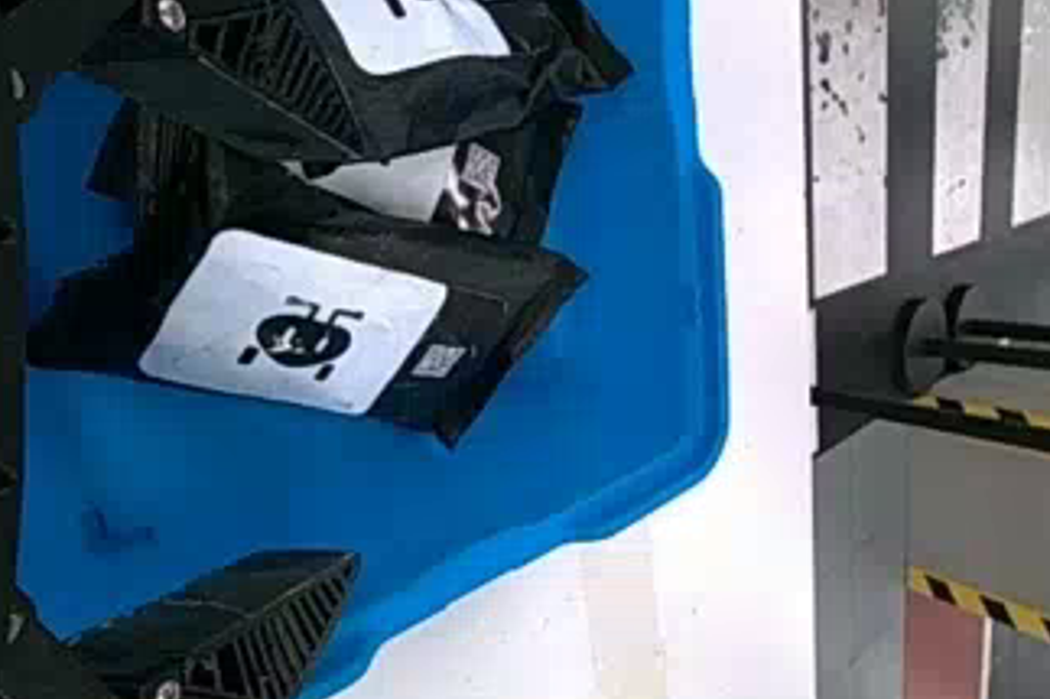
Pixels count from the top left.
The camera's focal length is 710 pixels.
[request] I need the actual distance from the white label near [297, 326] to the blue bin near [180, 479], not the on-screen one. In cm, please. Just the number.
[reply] 6.9
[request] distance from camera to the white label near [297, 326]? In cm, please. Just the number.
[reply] 18.7
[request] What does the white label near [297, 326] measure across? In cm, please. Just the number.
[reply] 6.3
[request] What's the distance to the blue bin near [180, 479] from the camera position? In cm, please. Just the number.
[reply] 21.1
